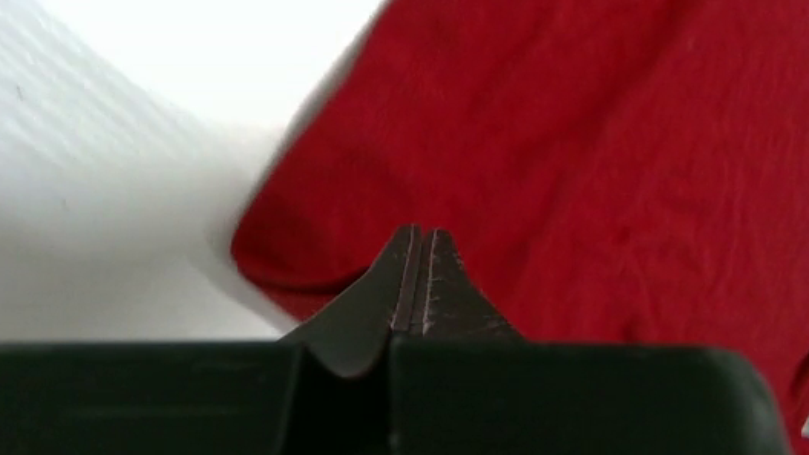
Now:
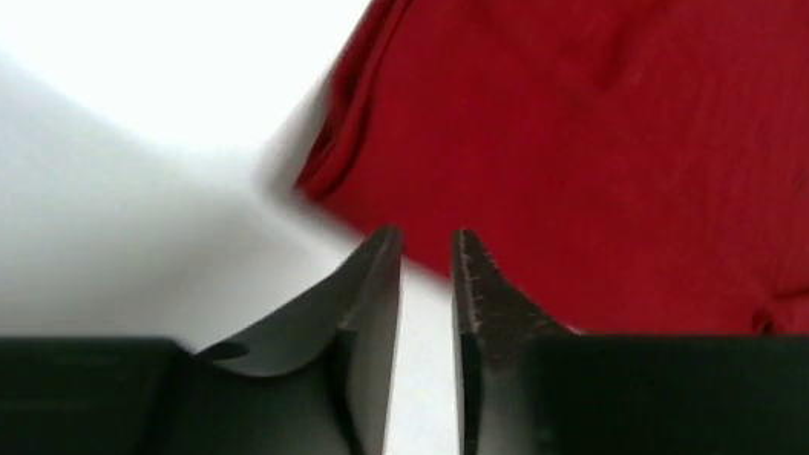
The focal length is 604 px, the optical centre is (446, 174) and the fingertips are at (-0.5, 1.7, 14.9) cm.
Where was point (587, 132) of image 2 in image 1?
[627, 95]
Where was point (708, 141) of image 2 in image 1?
[746, 115]
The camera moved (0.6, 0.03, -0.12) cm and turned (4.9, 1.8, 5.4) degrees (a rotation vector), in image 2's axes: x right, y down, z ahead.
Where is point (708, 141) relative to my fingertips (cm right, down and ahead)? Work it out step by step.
In image 1: (746, 115)
Lens distortion: small, but the point shifts too little to triangulate reliably
Estimated depth ≈ 36.0 cm
Right of the camera ≈ 15.8 cm
Down from the camera ≈ -1.9 cm
From the fingertips = (right, down, depth) - fingertips = (15.8, -1.9, 36.0) - (-0.5, 1.7, 14.9) = (16.3, -3.6, 21.1) cm
Is that point where the fingertips would close? no
